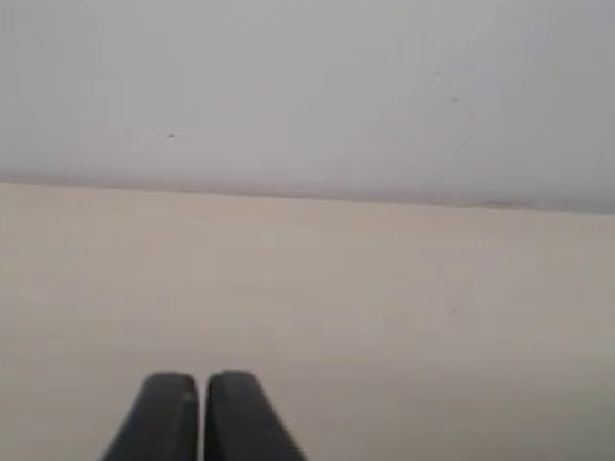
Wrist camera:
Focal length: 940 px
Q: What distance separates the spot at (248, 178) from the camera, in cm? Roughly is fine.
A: 74
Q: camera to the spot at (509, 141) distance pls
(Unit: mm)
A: 716
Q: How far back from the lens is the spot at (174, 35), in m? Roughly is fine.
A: 0.67
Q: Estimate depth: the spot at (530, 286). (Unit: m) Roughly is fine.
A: 0.63
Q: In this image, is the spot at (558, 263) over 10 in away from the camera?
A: yep
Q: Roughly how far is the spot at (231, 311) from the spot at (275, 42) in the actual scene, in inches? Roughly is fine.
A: 8
